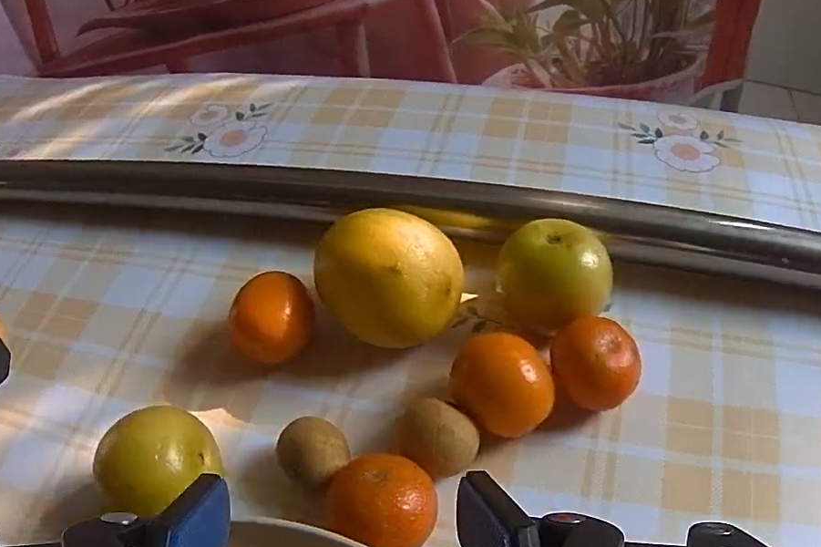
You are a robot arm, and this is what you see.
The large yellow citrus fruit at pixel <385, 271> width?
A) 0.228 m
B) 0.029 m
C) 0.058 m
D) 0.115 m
C
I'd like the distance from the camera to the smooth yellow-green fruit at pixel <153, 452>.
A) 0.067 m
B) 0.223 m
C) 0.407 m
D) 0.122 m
B
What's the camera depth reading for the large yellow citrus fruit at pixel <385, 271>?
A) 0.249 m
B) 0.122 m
A
